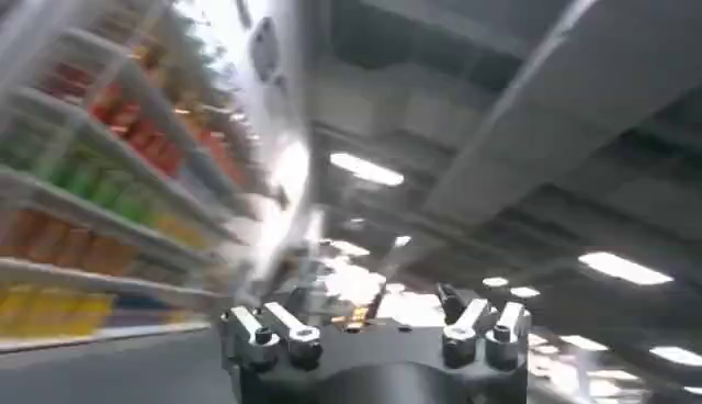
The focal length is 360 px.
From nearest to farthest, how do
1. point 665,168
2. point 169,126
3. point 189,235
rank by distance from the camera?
point 169,126 < point 189,235 < point 665,168

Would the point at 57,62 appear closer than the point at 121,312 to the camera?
Yes

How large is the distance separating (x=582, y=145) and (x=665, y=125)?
2.470 feet

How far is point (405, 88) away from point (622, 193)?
10.945 ft

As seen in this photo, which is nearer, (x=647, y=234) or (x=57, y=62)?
(x=57, y=62)

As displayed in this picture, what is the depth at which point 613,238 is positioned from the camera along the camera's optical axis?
5.70 meters

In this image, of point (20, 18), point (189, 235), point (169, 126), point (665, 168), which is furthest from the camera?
point (665, 168)

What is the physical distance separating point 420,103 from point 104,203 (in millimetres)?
4517

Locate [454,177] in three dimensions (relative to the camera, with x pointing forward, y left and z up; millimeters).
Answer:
(5758, -1573, 505)

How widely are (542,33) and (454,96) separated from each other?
4.923 ft

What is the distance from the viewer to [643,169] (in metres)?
4.37

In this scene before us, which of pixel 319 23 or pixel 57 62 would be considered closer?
pixel 57 62

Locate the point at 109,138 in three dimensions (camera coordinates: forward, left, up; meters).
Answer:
(1.589, 1.088, 0.310)

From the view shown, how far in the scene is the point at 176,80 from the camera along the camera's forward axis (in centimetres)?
215.7

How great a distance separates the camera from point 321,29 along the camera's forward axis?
5.08 m

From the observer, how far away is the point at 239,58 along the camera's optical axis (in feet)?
10.67

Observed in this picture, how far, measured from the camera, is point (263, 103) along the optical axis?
428.7cm

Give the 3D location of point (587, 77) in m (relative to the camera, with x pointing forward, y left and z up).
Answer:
(2.941, -1.898, 1.076)

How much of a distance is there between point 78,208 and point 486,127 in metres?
3.97

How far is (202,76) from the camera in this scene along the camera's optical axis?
7.250 feet

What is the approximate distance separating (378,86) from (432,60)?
0.96 meters

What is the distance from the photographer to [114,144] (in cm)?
164.6

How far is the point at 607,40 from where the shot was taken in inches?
101.28
